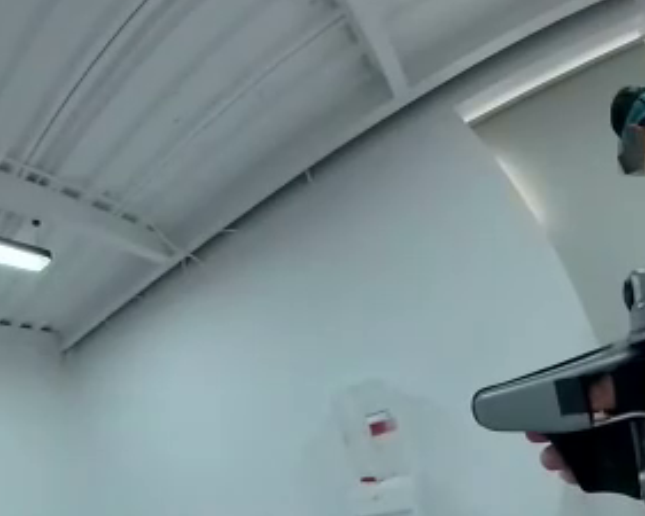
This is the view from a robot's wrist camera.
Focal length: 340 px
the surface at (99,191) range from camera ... 199 centimeters
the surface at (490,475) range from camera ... 145 centimeters
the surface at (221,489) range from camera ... 187 centimeters
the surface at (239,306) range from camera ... 231 centimeters
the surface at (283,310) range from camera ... 217 centimeters
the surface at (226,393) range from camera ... 212 centimeters
